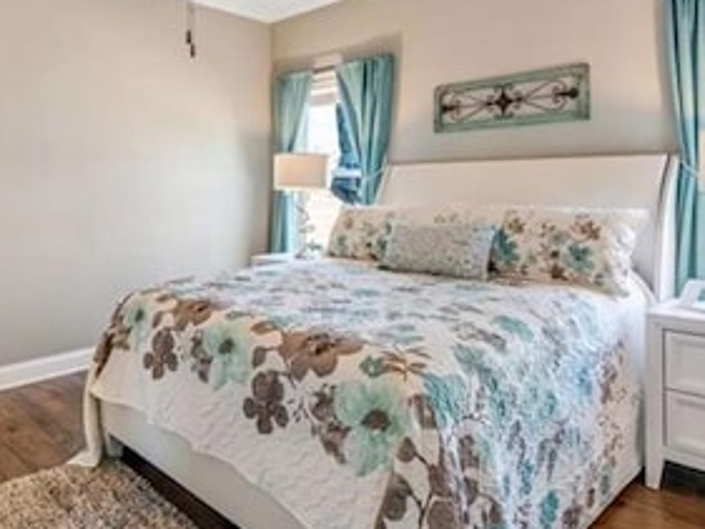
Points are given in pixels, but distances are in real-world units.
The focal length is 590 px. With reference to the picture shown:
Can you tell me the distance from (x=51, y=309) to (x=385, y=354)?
9.16 ft

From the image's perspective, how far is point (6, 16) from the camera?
122 inches

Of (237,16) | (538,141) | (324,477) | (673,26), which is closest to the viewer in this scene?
(324,477)

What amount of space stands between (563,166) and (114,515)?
2756mm

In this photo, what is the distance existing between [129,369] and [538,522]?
1.53 metres

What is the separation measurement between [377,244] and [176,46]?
2195 millimetres

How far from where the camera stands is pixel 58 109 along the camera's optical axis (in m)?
3.43

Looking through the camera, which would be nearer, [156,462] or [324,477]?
[324,477]

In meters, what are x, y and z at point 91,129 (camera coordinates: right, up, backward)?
(-1.79, 0.92, -3.63)

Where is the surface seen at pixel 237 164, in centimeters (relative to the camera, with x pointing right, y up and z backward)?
(-100, 85, -470)

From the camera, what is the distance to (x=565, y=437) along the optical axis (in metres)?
2.14

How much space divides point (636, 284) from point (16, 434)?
303cm

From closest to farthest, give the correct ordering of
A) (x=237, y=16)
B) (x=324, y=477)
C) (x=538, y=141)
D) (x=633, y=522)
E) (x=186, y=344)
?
1. (x=324, y=477)
2. (x=186, y=344)
3. (x=633, y=522)
4. (x=538, y=141)
5. (x=237, y=16)

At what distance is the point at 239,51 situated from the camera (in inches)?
181

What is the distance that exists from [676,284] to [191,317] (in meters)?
2.34

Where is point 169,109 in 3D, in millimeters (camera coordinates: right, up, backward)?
(-1400, 1170, -4101)

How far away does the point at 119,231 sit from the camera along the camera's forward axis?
3.88m

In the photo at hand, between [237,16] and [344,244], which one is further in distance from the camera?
[237,16]

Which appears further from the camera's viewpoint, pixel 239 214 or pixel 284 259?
pixel 239 214

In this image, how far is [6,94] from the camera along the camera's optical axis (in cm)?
315

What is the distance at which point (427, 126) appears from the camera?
405 centimetres

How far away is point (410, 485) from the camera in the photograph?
1475 millimetres

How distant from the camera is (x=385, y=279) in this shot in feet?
9.15
